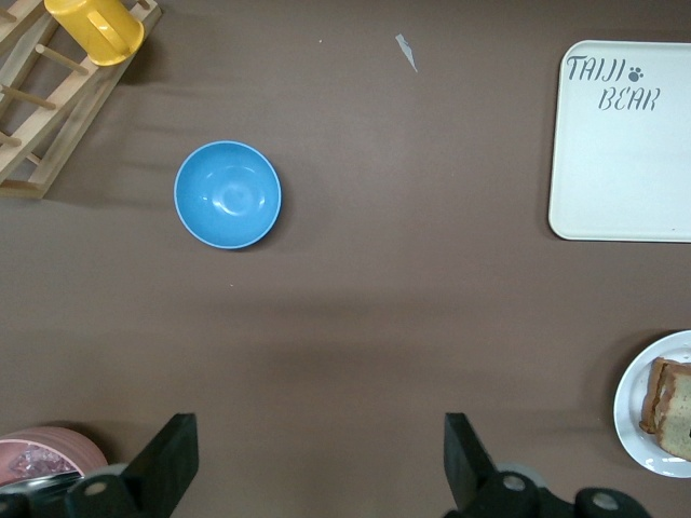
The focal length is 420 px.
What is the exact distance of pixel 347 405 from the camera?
2.006 ft

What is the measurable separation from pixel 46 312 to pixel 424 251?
21.33 inches

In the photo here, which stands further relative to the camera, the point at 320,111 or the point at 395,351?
the point at 395,351

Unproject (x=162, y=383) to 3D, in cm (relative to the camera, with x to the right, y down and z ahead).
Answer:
(-27.1, 17.4, 60.4)

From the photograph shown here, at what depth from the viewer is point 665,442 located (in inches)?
22.92

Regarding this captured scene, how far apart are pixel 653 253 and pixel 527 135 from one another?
25.1 centimetres

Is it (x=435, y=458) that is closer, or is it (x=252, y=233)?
(x=252, y=233)

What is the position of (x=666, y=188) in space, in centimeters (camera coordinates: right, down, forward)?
(44.5, -10.6, 58.0)

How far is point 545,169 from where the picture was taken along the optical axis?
576 mm

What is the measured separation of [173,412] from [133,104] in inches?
17.20

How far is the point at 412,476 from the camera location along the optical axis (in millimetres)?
626

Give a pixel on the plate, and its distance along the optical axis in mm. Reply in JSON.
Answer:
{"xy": [637, 433], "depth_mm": 610}

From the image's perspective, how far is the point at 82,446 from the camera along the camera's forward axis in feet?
1.854

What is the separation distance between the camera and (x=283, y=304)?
592mm

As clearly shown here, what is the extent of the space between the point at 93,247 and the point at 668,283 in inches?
32.28

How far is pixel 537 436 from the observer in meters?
0.622

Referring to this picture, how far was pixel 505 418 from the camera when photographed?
2.027ft
